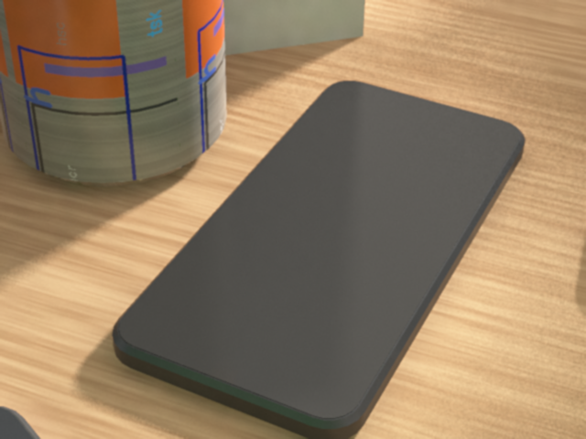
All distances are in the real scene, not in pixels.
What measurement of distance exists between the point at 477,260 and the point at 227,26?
142mm

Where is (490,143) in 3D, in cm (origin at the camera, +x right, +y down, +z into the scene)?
(6.5, -2.5, 37.1)

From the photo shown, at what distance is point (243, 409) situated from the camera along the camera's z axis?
0.941ft

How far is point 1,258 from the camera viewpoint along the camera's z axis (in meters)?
0.335

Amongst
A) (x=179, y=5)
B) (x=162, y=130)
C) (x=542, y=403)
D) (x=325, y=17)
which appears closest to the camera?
(x=542, y=403)

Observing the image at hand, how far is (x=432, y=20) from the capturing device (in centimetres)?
45.1

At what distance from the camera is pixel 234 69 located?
16.55 inches

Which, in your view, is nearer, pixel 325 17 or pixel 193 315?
pixel 193 315

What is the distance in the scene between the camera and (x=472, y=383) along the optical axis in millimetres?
299

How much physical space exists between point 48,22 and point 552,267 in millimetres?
163

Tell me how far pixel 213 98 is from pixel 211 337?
0.310ft

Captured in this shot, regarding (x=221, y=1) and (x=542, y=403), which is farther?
(x=221, y=1)

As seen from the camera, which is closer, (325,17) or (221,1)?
(221,1)

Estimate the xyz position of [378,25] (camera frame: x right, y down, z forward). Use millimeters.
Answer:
(34, -77, 448)

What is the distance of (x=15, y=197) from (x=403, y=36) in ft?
0.551

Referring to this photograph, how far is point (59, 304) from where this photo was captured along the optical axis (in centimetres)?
32.0

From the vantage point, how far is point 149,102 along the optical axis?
34.1cm

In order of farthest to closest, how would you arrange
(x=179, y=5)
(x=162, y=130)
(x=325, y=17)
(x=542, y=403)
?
(x=325, y=17)
(x=162, y=130)
(x=179, y=5)
(x=542, y=403)

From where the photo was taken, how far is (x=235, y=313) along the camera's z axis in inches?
12.06

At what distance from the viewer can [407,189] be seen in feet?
1.150

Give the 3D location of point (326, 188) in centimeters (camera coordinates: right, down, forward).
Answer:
(1.0, -0.9, 35.0)

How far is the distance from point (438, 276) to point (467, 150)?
0.208 feet

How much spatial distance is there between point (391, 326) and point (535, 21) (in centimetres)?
19.7
